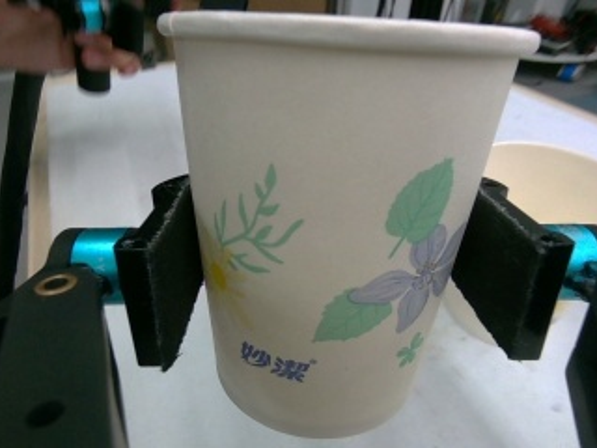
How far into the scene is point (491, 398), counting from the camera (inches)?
7.0 in
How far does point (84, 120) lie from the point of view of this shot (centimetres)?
38.6 cm
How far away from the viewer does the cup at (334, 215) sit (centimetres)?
6.9 cm
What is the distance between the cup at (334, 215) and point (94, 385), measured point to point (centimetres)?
4.3 cm
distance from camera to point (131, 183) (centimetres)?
30.3 cm
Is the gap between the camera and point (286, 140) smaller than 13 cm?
yes
